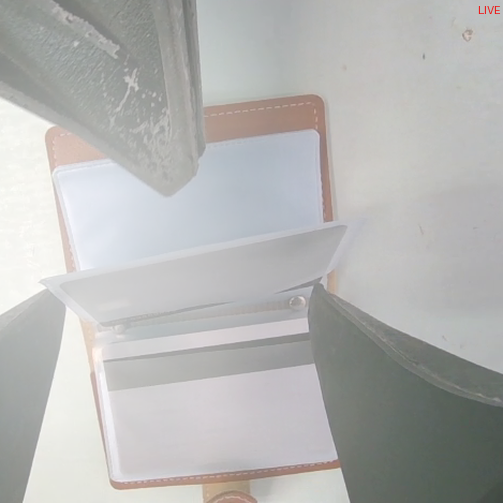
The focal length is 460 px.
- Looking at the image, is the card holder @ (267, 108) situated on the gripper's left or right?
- Right
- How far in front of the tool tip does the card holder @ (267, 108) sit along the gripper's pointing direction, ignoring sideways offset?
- ~6.5 cm
